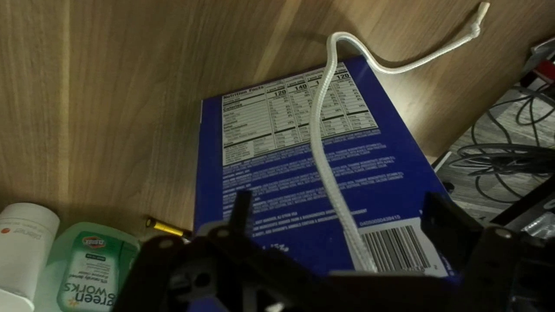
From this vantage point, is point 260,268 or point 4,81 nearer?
point 260,268

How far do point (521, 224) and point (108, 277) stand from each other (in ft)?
1.649

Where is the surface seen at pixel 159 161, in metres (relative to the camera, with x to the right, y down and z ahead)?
(-0.134, 0.004, 0.356)

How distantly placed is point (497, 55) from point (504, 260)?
0.323m

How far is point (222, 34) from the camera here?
26.8 centimetres

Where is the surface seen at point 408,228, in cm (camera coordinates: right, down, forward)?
(7.1, 3.9, 17.6)

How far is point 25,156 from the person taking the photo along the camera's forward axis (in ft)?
1.060

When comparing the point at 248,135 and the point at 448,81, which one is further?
the point at 448,81

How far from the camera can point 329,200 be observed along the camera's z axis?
0.639 ft

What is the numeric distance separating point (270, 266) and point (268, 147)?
0.153 metres

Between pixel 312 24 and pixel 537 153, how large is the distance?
380 mm

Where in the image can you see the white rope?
(316,138)

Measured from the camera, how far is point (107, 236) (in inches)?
16.34

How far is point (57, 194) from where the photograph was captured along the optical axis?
0.368 meters

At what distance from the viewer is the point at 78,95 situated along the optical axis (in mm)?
285

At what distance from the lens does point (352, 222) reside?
18.0cm

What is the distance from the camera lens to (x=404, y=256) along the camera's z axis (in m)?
0.166
